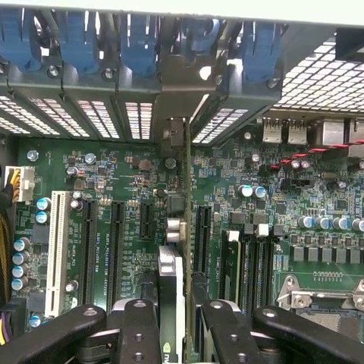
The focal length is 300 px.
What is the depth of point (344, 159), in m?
0.210
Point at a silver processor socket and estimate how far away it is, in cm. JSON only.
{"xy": [324, 304], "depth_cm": 21.5}
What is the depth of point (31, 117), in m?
0.157
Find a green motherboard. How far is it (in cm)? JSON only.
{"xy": [115, 174], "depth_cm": 21.8}
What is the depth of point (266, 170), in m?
0.207
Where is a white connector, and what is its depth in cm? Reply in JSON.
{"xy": [55, 254], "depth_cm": 20.2}
